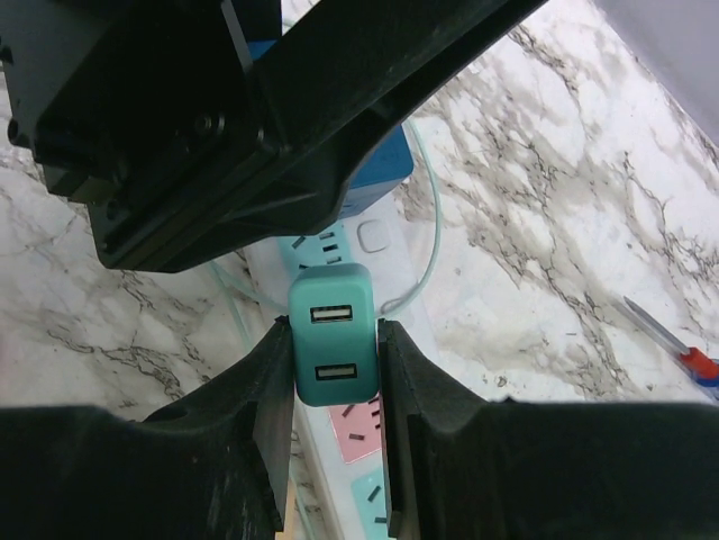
<question>Now find how far the point at (243, 384) is from the point at (658, 366). Use centimeters. Just the number.</question>
<answer>34.4</answer>
<question>Work out whether the point at (600, 394) or the point at (243, 384) is the more distant one.</question>
<answer>point at (600, 394)</answer>
<question>20 cm — is the point at (354, 342) closer than that to the camera? Yes or no?</question>
<answer>yes</answer>
<question>What's the depth of the point at (88, 341) in this frame in centimeters? Just the number.</question>
<answer>20.3</answer>
<question>How far does the camera sit from the point at (331, 297) in centimeters? Just the number.</question>
<answer>13.2</answer>
